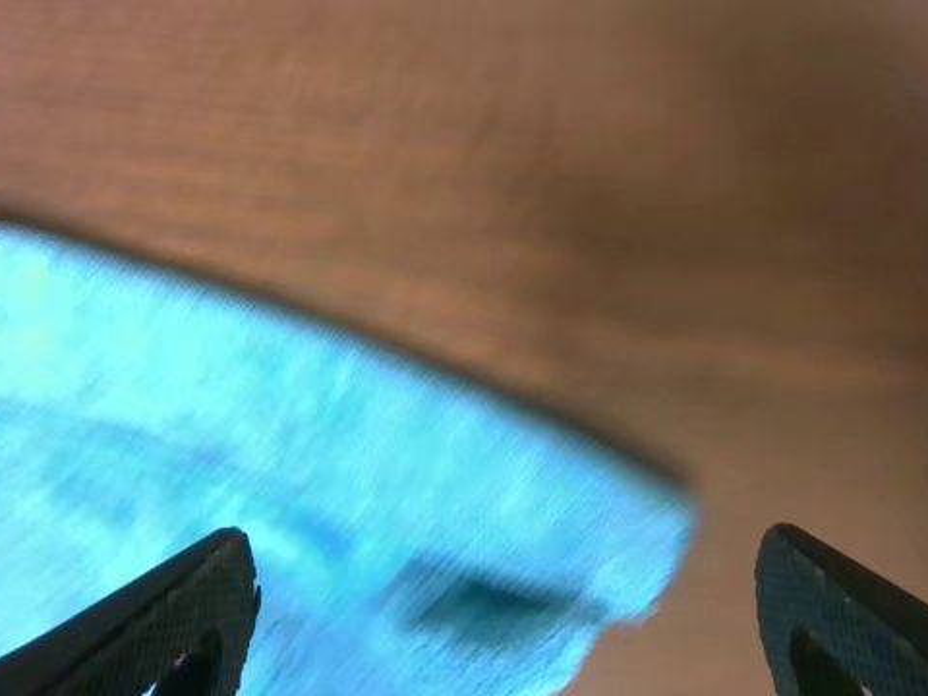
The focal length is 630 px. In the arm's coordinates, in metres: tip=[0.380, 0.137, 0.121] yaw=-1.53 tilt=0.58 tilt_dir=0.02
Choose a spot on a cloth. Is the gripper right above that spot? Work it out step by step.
Cloth: at (126, 408)
Spot straight below the gripper: (492, 498)
Gap right in the picture ≈ -0.133 m
Gap up in the picture ≈ 0.030 m
Picture right, in the arm's axes = (cos(yaw), sin(yaw)) = (cos(-1.53), sin(-1.53)) = (0.041, -0.999)
Picture up, in the arm's axes = (-sin(yaw), cos(yaw)) = (0.999, 0.041)
Move = gap right × picture right + gap up × picture up = -0.133 × (0.041, -0.999) + 0.030 × (0.999, 0.041) = (0.025, 0.134) m
Target = tip + move = (0.380, 0.137) + (0.025, 0.134) = (0.405, 0.271) m
Length of the move = √(0.025² + 0.134²) = 0.136 m
Lined up (within 0.02 m)? 0.136 ≥ 0.02, so no
